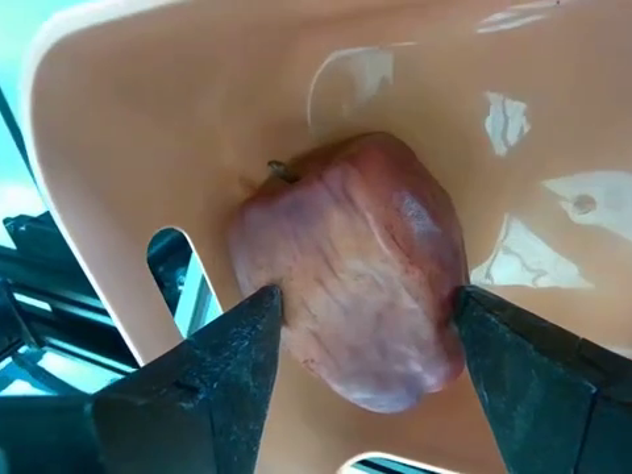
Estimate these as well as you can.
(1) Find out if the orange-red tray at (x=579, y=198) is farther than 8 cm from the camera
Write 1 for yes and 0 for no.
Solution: 1
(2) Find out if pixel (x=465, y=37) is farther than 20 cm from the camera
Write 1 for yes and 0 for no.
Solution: 0
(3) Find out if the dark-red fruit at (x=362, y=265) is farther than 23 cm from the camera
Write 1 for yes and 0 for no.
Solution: 0
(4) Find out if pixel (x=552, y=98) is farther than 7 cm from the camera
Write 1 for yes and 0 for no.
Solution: 1
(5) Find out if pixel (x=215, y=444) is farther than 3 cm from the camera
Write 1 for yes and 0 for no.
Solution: 1
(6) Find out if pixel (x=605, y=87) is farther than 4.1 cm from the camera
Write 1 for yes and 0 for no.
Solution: 1
